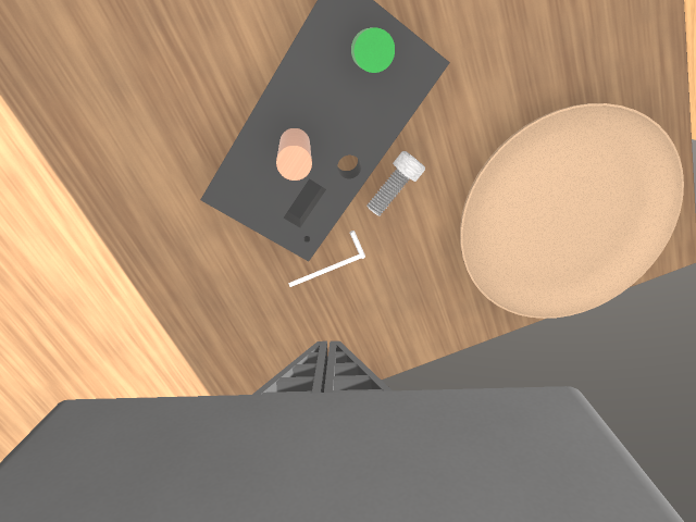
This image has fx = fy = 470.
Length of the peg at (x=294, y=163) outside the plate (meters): 0.063
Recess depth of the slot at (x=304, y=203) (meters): 0.022
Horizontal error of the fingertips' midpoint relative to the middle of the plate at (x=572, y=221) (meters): 0.239
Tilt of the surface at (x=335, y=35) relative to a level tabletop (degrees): 0
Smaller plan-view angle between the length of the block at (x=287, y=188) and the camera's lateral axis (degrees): 55
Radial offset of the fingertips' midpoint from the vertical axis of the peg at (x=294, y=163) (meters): 0.025
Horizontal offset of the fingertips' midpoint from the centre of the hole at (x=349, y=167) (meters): 0.030
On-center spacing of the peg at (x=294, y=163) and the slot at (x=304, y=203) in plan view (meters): 0.050
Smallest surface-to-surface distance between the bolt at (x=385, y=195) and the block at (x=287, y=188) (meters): 0.014
